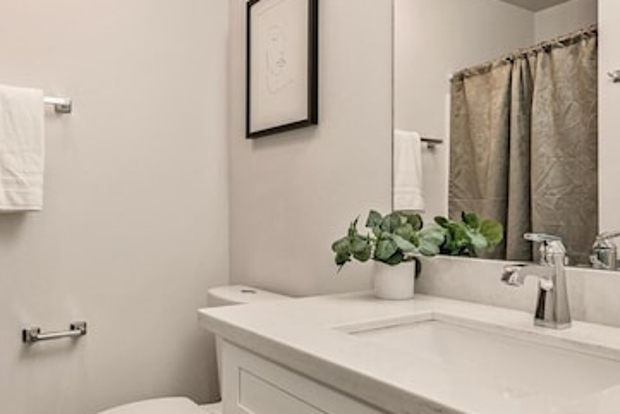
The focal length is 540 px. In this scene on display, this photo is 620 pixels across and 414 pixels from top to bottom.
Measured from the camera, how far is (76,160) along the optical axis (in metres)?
1.77

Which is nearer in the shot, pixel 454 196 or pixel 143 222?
pixel 454 196

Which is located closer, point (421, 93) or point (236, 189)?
point (421, 93)

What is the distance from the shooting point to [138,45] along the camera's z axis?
1897mm

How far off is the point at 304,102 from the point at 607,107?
2.89ft

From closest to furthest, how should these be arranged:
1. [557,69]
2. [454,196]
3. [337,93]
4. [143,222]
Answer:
1. [557,69]
2. [454,196]
3. [337,93]
4. [143,222]

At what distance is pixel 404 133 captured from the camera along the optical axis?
56.2 inches

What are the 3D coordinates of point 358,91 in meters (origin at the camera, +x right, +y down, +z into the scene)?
(0.13, -0.33, 1.55)

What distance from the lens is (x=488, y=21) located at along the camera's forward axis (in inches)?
49.0

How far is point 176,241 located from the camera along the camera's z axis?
198 cm

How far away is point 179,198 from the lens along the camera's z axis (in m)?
1.99

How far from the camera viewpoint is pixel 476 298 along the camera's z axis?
1.24m

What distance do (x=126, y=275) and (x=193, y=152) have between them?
52 centimetres

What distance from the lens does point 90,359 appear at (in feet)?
5.87

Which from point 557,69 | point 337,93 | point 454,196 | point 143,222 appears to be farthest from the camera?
point 143,222

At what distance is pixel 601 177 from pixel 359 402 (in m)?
0.64

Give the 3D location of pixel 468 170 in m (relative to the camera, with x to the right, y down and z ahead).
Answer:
(0.37, -0.08, 1.29)

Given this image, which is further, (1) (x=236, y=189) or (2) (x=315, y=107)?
(1) (x=236, y=189)

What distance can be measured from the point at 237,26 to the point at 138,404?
1393 millimetres

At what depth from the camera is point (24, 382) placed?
167 cm

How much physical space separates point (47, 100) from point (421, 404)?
60.1 inches

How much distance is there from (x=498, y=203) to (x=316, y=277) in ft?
2.07

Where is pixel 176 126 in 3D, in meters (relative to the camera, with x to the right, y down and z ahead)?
(-0.50, -0.30, 1.98)
